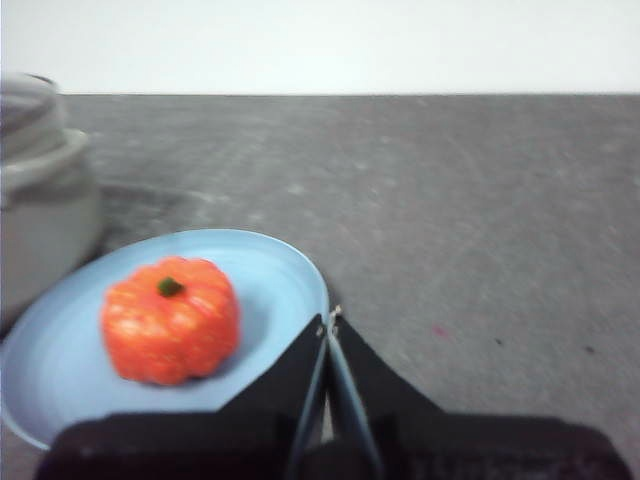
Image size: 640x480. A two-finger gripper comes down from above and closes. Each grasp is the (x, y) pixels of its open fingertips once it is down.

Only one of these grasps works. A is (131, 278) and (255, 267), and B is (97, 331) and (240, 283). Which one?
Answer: B

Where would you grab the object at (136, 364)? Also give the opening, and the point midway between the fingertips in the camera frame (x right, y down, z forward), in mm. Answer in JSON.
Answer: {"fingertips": [[93, 348], [243, 292]], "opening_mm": 90, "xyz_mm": [-94, 49, 275]}

